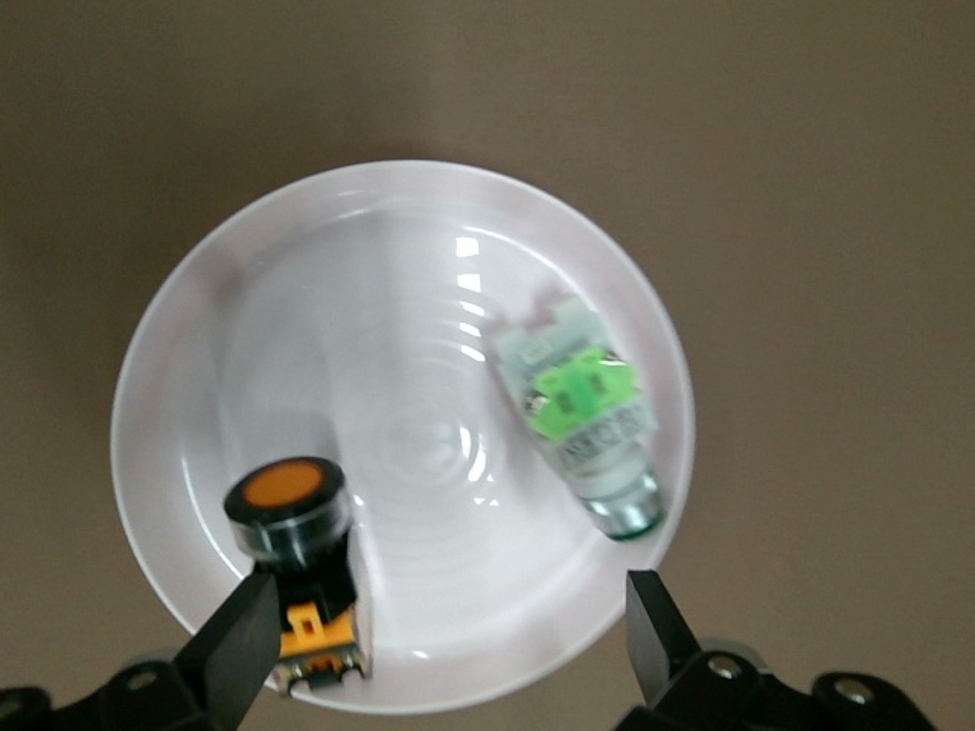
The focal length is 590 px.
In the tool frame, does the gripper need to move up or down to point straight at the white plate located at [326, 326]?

The gripper should go up.

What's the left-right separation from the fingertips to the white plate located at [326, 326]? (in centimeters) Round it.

Something like 4 cm left.

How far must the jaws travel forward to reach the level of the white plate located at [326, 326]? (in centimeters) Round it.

About 4 cm along the axis.

